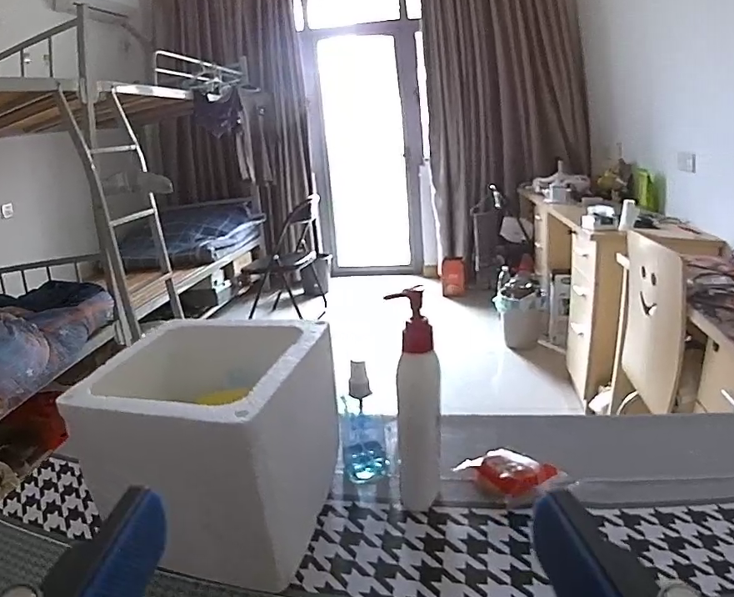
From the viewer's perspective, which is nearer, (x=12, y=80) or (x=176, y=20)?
(x=12, y=80)

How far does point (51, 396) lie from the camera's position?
160.6cm

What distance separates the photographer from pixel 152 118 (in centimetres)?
306.3

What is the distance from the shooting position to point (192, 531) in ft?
1.01

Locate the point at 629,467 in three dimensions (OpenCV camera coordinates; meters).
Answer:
(0.253, 0.154, 0.423)

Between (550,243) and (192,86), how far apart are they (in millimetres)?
2119

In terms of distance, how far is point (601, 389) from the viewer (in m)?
1.59

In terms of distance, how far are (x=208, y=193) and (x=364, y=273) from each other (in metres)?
1.34

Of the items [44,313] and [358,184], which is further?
[358,184]

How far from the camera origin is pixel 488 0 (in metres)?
3.05

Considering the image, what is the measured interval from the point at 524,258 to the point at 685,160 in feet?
3.98

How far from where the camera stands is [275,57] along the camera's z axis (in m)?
3.35

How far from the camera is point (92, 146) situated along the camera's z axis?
172.8 centimetres

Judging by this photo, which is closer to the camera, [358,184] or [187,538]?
[187,538]

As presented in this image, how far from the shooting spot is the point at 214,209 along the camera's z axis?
11.533 feet

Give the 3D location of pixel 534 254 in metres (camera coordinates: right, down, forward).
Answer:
(0.971, -0.267, 2.861)

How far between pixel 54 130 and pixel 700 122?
326.4cm
